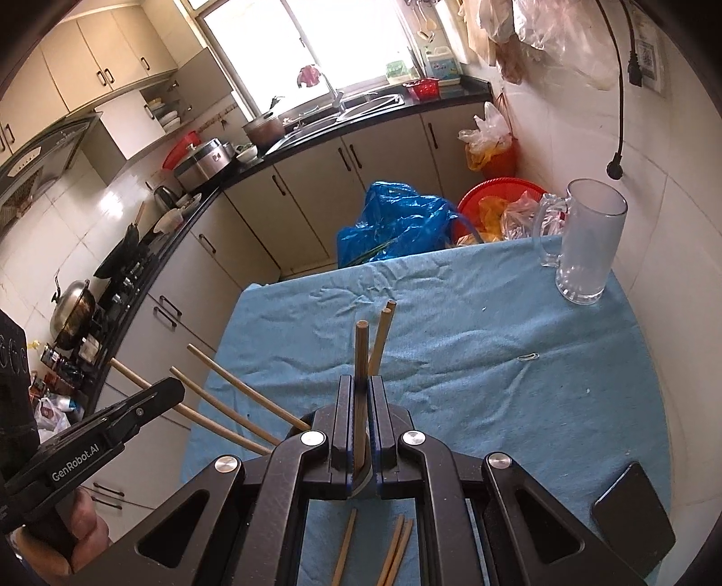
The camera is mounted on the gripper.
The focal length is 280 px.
The camera depth at the point at (545, 349) is 276 mm.
The camera sees the point at (160, 173) at a depth of 1360 mm.
The range offset of the point at (210, 231) beyond the point at (575, 257) is 961 mm.
From where the picture was taken, the point at (479, 235) is about 632 mm away.
The point at (130, 219) lies at roughly 1184 mm from the camera.
In this image, the depth of the point at (344, 238) is roughly 741 mm.
The segment joining the point at (479, 235) and the point at (545, 349) has a length of 435 mm.
